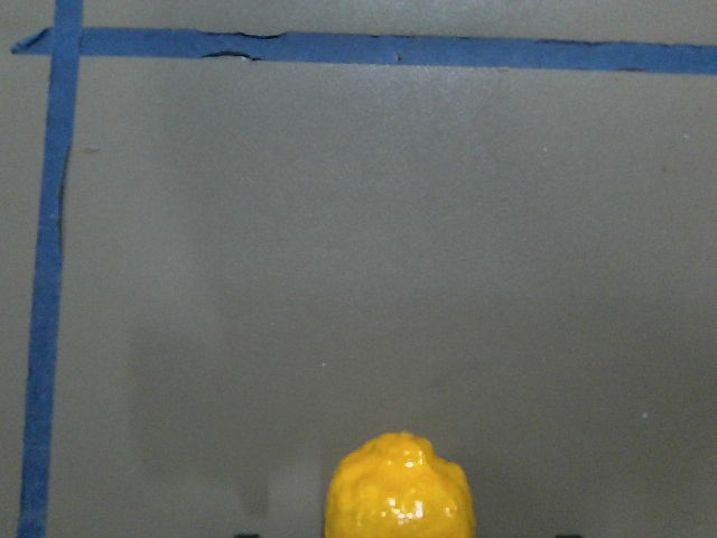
**Work out how far point [589, 36] is from the camera's viewpoint. Use metres. Roughly is fine. Leave out the unit.**
0.17

**I want to know how far point [448, 191] is from the camera. Use metres. Roughly is fine. Leave out the unit.**
0.17

**From this vantage point, how far off is point [187, 490] in metres? Roughly is fine. Leave out the unit.**
0.17

**Tell me how far into the scene point [424, 220] sits, measured from the camera. Use metres. Roughly is fine. Leave out the unit.**
0.17

